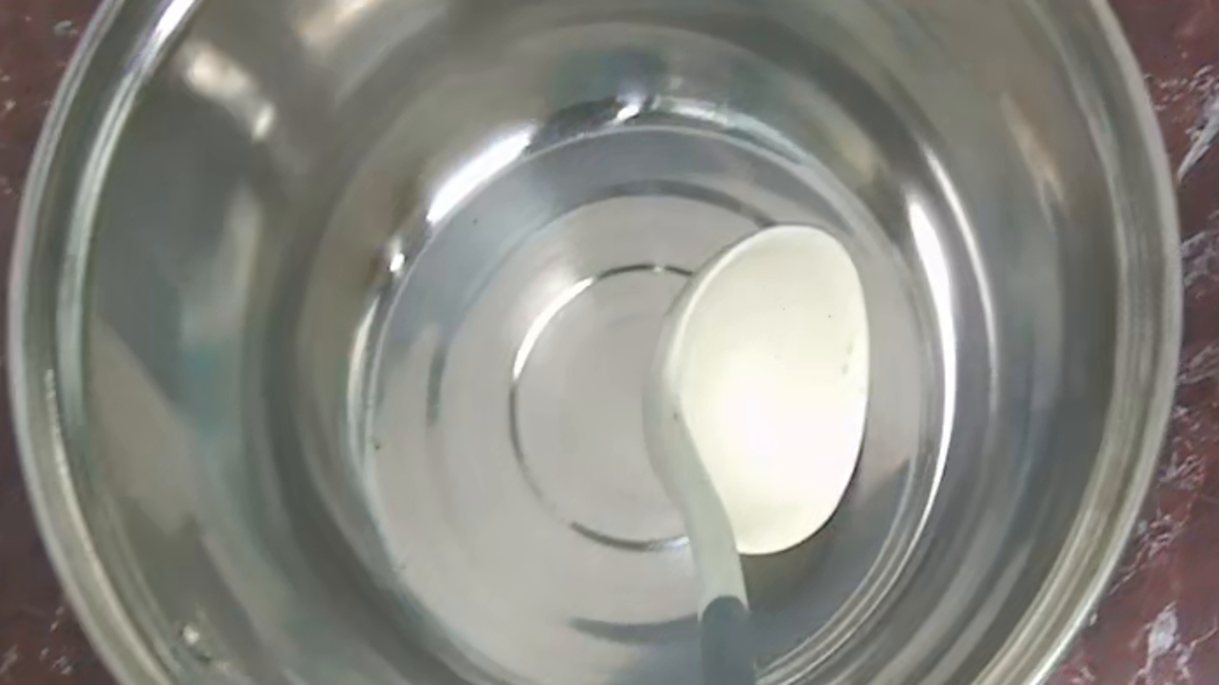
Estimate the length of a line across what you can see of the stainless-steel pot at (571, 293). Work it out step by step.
True size ~ 25.9 cm
Edges: (17, 411), (1165, 168)
Apparent size = sqrt((1165 - 17)**2 + (411 - 168)**2) = 1173 px
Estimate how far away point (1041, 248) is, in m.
0.30
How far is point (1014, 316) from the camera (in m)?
0.32
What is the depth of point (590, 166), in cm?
37.8
